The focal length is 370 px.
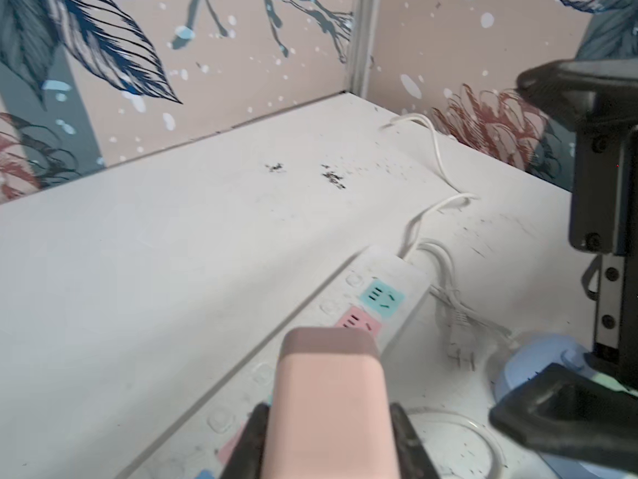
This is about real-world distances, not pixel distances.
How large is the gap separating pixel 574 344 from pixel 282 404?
358 mm

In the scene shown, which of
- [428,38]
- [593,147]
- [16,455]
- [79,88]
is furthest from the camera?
[428,38]

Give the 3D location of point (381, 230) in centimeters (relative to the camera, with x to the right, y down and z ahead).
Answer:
(8.2, -1.2, 48.5)

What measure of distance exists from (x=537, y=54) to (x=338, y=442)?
69.9cm

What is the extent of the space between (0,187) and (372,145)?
549mm

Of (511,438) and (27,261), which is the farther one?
(27,261)

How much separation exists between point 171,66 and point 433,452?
1.939ft

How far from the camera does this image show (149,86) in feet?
1.857

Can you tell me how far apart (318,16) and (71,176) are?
526 mm

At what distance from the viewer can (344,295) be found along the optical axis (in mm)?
362

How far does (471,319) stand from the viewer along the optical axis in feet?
1.269

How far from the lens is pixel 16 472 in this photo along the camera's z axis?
0.881 ft

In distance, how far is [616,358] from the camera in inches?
6.45

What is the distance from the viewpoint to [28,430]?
287mm

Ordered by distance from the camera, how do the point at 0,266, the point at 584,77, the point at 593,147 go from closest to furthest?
1. the point at 584,77
2. the point at 593,147
3. the point at 0,266

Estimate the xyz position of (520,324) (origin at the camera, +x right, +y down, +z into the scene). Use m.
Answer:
(0.211, 0.082, 0.391)

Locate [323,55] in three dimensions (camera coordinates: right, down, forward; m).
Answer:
(0.011, -0.376, 0.782)

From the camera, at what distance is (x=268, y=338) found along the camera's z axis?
0.357m

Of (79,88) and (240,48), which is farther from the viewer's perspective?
(240,48)

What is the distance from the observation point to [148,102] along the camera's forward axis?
0.577m

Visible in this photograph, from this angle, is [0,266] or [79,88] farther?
[79,88]

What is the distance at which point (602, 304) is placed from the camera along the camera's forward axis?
16.7cm

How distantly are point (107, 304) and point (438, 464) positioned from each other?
1.057ft
